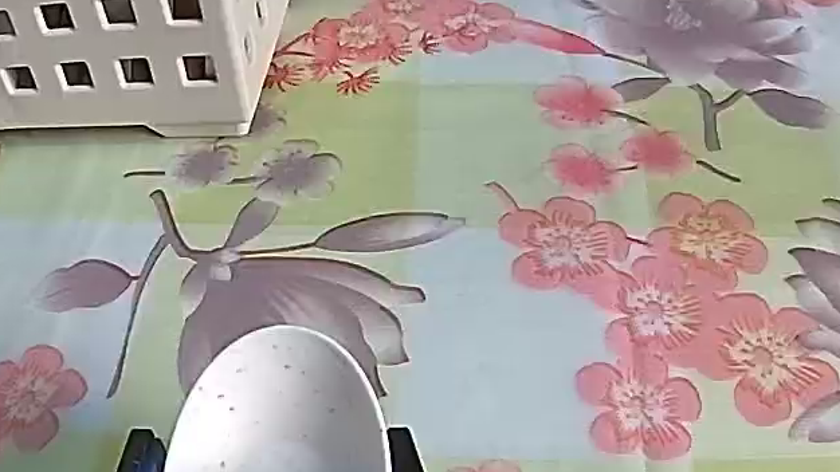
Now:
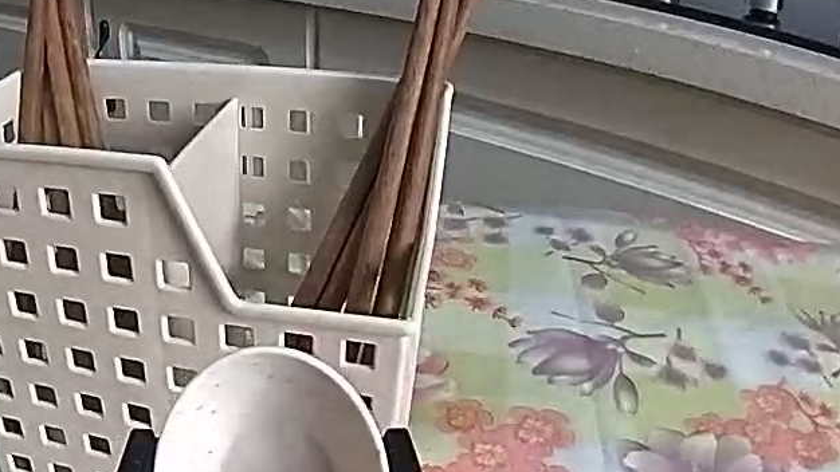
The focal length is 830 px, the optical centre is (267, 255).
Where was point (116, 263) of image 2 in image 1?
out of view
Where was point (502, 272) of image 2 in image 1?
out of view
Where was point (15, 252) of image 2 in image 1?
out of view
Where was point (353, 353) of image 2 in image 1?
out of view
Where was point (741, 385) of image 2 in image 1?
out of view
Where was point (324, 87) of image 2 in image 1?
out of view
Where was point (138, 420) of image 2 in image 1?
out of view
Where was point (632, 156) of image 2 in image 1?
out of view
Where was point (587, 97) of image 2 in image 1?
out of view
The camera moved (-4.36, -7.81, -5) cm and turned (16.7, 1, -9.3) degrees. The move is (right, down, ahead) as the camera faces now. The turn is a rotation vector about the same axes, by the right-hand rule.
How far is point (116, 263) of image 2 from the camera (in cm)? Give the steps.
Same point in image 1: out of view, so can't triangulate
Depth ≈ 22.9 cm
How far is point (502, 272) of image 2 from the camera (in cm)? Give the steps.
Same point in image 1: out of view, so can't triangulate
Depth ≈ 44.4 cm
